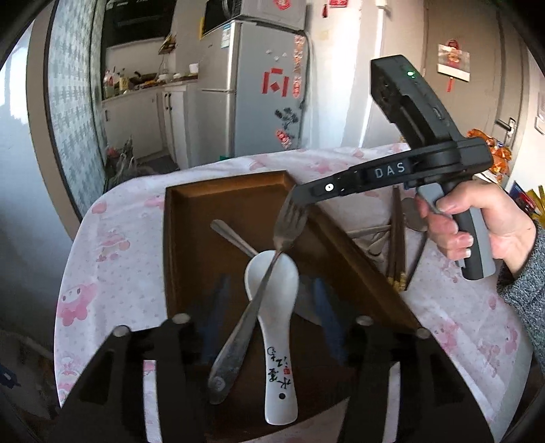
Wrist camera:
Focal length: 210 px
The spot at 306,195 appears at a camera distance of 17.4 centimeters.
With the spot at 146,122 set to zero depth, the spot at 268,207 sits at -123.6 centimeters.
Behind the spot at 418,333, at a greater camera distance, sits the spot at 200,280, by 11.2 centimeters.
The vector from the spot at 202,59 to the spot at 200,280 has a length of 105.3 centimeters.
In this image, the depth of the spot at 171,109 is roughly 122.7 centimeters.
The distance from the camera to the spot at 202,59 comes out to 73.5 centimeters.
